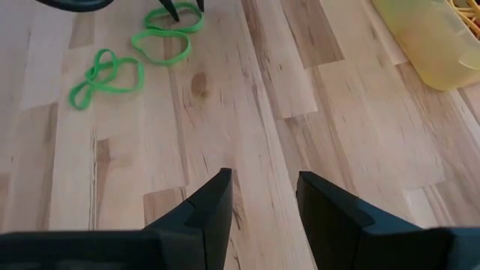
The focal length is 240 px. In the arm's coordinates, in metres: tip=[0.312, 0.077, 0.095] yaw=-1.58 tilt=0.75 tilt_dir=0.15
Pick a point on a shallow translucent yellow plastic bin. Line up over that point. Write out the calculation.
Shallow translucent yellow plastic bin: pixel (437, 40)
Where the gripper would land: (275, 204)
Error right in the picture ≈ 0.140 m
Error up in the picture ≈ 0.125 m
Picture right, in the arm's axes = (cos(yaw), sin(yaw)) = (cos(-1.58), sin(-1.58)) = (-0.009, -1.000)
Picture up, in the arm's axes = (-sin(yaw), cos(yaw)) = (1.000, -0.009)
Move = error right × picture right + error up × picture up = 0.140 × (-0.009, -1.000) + 0.125 × (1.000, -0.009) = (0.124, -0.141) m
Target = tip + move = (0.312, 0.077) + (0.124, -0.141) = (0.436, -0.064) m
Distance to move = √(0.124² + (-0.141)²) = 0.188 m
Lined up before moving (within 0.02 m)? 0.188 ≥ 0.02, so no
